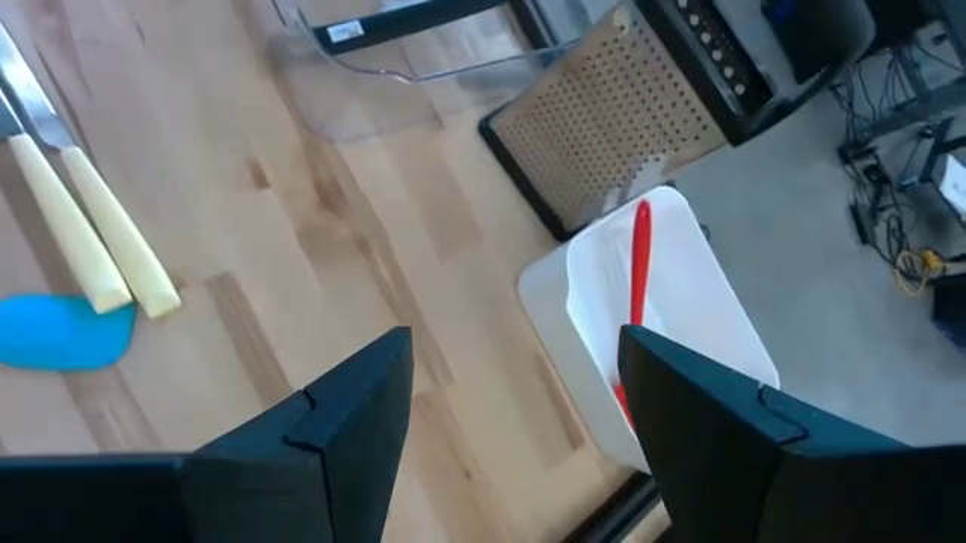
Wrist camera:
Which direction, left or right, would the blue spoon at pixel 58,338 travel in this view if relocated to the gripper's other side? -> right
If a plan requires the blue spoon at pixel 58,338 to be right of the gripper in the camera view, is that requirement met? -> no
